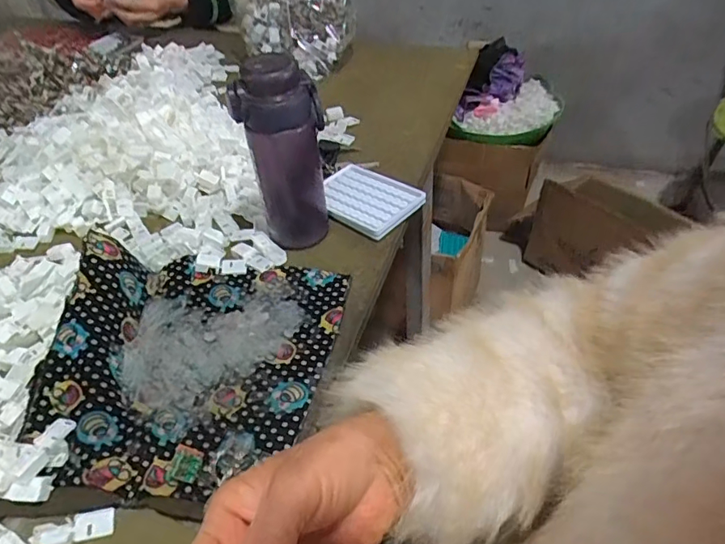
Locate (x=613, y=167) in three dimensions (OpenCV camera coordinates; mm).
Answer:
(791, -327, 1612)

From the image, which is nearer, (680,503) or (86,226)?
(680,503)

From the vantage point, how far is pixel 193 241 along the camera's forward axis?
594mm

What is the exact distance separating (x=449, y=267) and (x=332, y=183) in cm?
52.1

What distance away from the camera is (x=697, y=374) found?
0.683ft

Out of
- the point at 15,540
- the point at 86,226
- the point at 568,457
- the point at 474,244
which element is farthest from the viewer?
the point at 474,244

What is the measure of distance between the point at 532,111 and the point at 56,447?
1379mm

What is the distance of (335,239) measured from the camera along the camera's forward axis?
0.624 m

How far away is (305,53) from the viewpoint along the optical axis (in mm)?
946

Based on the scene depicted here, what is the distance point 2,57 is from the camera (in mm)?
878

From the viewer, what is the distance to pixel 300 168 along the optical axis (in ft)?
1.857

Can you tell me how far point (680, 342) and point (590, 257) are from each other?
1014 millimetres

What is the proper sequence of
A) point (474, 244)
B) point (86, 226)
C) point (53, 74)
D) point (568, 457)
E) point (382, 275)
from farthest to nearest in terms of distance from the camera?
point (474, 244), point (53, 74), point (86, 226), point (382, 275), point (568, 457)

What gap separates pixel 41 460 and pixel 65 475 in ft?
0.071

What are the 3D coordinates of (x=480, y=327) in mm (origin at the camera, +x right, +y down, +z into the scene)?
(79, 37, 343)

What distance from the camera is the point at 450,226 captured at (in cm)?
150.0

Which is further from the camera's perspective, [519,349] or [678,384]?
[519,349]

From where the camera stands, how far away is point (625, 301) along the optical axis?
31.2cm

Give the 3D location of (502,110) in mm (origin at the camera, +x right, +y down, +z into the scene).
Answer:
(407, -468, 1487)

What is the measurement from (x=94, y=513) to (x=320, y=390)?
0.645 feet

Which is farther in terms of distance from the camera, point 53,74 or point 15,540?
point 53,74

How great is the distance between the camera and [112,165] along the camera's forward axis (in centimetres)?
68.8

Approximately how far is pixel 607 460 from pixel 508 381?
69 mm
